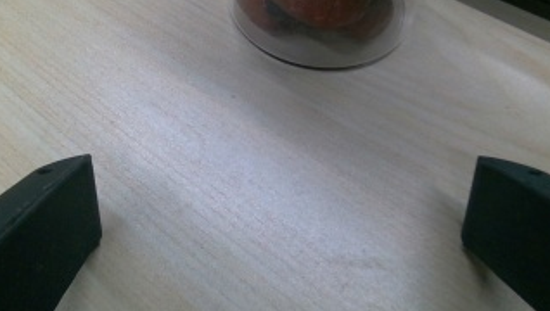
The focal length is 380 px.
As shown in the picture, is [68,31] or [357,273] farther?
[68,31]

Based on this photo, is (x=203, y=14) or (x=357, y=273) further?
(x=203, y=14)

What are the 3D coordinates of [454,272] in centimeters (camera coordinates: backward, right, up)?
(-9.7, 4.4, -2.9)

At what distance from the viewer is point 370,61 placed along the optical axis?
12.2 centimetres

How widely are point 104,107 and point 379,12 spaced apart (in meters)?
0.09

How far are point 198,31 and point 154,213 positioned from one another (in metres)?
0.06

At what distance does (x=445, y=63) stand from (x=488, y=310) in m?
0.07

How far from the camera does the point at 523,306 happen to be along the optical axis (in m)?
0.10

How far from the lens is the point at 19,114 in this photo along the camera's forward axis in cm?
10.8

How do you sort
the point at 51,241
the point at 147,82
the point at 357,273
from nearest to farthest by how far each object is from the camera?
the point at 51,241
the point at 357,273
the point at 147,82

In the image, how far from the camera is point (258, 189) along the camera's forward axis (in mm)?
103

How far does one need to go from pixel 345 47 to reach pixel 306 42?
12 millimetres

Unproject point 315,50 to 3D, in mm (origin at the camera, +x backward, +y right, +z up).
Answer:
(-115, 12, 32)

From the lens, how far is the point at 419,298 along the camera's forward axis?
3.69 inches

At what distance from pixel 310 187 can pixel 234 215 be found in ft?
0.07

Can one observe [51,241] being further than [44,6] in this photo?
No

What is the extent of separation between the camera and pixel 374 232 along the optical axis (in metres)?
0.10

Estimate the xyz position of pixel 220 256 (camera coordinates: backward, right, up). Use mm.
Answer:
(-94, -14, -25)

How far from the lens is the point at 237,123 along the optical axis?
0.364 feet

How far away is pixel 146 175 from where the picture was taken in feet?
0.34

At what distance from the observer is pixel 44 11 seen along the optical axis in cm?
12.6

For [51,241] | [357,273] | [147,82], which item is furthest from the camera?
[147,82]

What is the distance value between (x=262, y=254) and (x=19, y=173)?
0.07m
